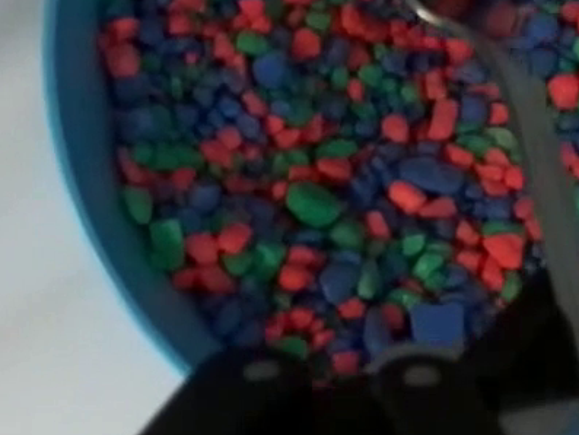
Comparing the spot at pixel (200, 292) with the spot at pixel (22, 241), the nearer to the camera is the spot at pixel (200, 292).
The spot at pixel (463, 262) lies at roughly 0.239 m from the camera.
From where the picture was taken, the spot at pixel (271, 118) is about 0.234 m away.
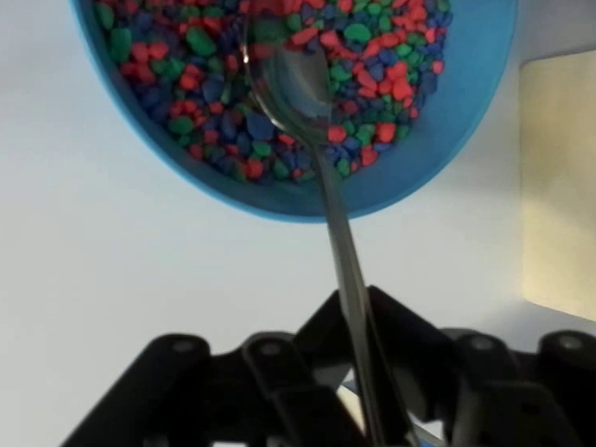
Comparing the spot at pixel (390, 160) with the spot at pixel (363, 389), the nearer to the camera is the spot at pixel (363, 389).
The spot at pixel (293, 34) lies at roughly 0.239 m from the camera.
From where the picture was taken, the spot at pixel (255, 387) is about 0.109 m away.
